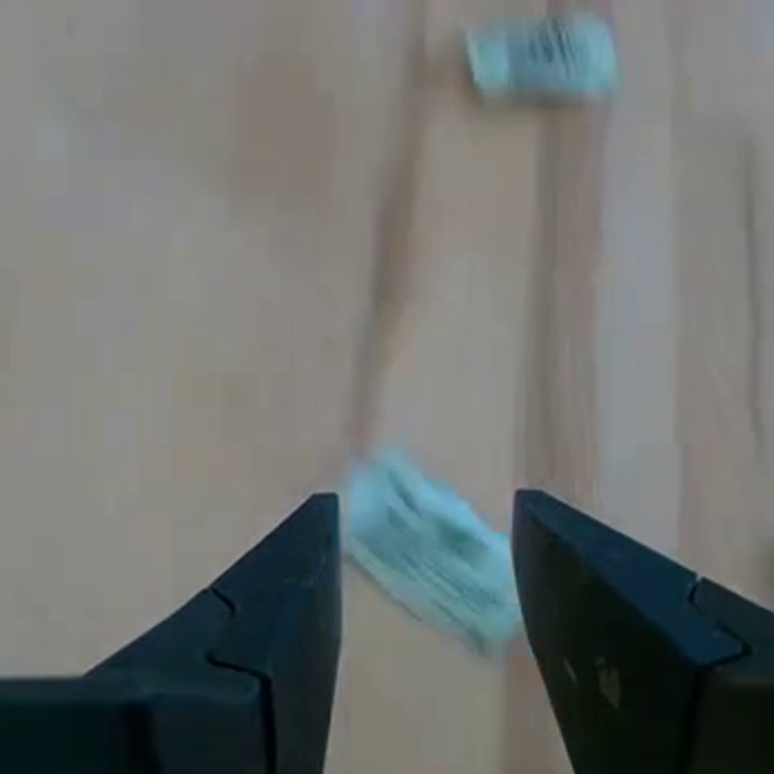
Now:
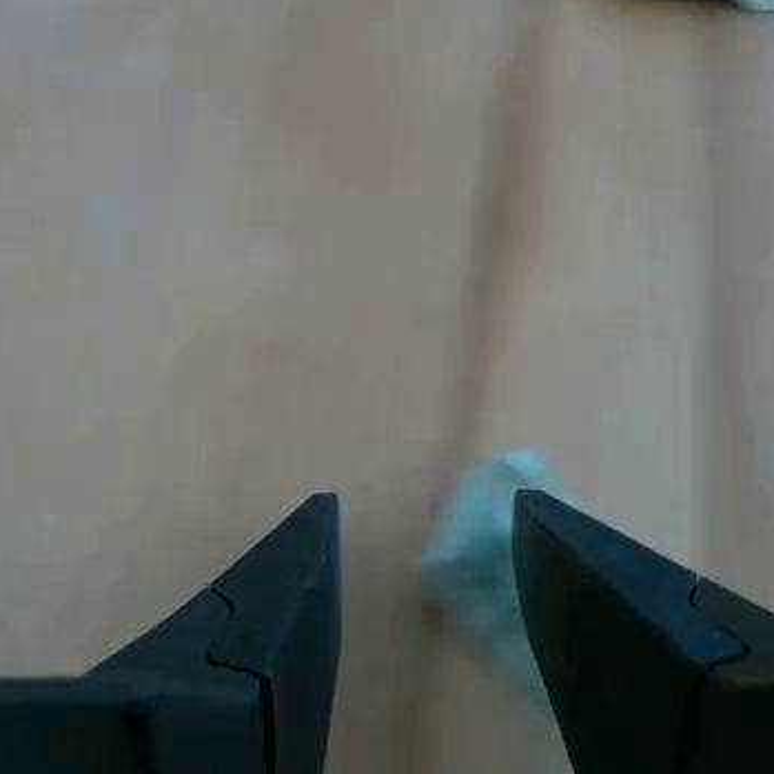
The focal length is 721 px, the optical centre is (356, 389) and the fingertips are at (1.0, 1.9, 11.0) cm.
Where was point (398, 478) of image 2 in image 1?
[311, 476]
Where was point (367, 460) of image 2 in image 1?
[289, 464]
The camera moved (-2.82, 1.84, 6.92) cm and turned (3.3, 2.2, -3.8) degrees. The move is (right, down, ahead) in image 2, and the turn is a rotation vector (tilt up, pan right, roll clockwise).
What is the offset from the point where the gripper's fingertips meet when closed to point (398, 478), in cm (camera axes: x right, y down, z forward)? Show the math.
In image 1: (311, 476)
Lens distortion: small
With the camera's turn undone = (311, 476) rotated by (-3.3, -2.2, 3.8) degrees = (276, 515)
Parallax in x = 276 - 398 = -122 px
Pixels from centre = 276 - 356 = -80 px
Depth = (focal length * move right - pixels from centre * move ahead) / parallax = (721 * (-2.82) - (-80) * 6.92) / (-122) = (-2033.22 - (-553.6)) / (-122) = -1479.62 / (-122) = 12.1 cm
Right of the camera = (x - centre x) * depth / focal length = (398 - 356) * 12.1 / 721 = 0.7 cm
Down from the camera = (y - centre y) * depth / focal length = (478 - 389) * 12.1 / 721 = 1.5 cm
From the fingertips = (right, down, depth) - fingertips = (0.7, 1.5, 12.1) - (1.0, 1.9, 11.0) = (-0.3, -0.4, 1.1) cm
Between the fingers? maybe
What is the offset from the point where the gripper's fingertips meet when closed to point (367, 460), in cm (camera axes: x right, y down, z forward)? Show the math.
In image 1: (289, 464)
Lens distortion: small
With the camera's turn undone = (289, 464) rotated by (-3.3, -2.2, 3.8) degrees = (254, 501)
Parallax in x = 254 - 367 = -113 px
Pixels from centre = 254 - 356 = -102 px
Depth = (focal length * move right - pixels from centre * move ahead) / parallax = (721 * (-2.82) - (-102) * 6.92) / (-113) = (-2033.22 - (-705.84)) / (-113) = -1327.38 / (-113) = 11.7 cm
Right of the camera = (x - centre x) * depth / focal length = (367 - 356) * 11.7 / 721 = 0.2 cm
Down from the camera = (y - centre y) * depth / focal length = (460 - 389) * 11.7 / 721 = 1.2 cm
From the fingertips = (right, down, depth) - fingertips = (0.2, 1.2, 11.7) - (1.0, 1.9, 11.0) = (-0.8, -0.7, 0.7) cm
Between the fingers? maybe
